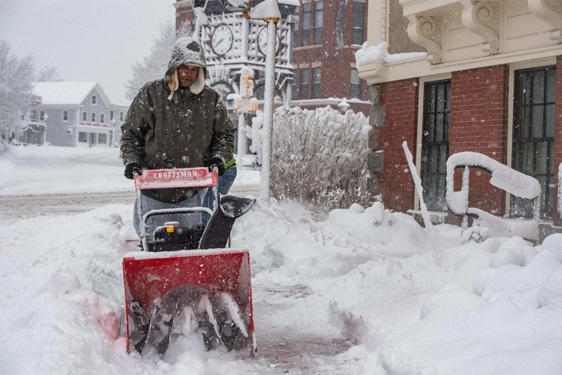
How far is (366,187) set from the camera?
10.3 metres

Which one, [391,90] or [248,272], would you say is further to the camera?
[391,90]

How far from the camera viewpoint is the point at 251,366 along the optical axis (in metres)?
3.36

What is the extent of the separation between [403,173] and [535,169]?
2.39 m

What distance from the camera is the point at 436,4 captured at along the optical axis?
26.4 ft

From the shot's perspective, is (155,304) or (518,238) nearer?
(155,304)

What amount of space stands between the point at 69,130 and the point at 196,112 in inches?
2533

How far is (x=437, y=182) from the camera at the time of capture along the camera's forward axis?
9.16 m

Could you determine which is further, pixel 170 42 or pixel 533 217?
pixel 170 42

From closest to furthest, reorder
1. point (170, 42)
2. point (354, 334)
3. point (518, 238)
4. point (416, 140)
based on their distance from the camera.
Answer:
point (354, 334) → point (518, 238) → point (416, 140) → point (170, 42)

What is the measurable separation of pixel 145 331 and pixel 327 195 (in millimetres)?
6483

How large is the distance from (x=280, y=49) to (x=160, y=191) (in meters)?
28.7

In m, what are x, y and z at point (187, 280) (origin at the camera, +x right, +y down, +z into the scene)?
(-0.67, 0.67, 3.64)

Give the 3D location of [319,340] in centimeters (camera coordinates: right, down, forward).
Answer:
(30, 119, 394)

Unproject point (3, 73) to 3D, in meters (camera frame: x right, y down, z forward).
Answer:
(-20.66, -8.52, 37.84)

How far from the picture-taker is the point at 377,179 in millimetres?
9922

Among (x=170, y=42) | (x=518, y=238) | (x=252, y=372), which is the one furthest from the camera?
(x=170, y=42)

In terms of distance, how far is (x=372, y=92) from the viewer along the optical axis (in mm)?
10000

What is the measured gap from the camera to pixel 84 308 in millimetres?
3430

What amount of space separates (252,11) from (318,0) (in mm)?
25916

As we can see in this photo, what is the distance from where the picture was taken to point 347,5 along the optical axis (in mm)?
31969

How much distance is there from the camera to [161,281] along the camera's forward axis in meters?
3.60

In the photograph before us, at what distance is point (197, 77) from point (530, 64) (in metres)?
5.53
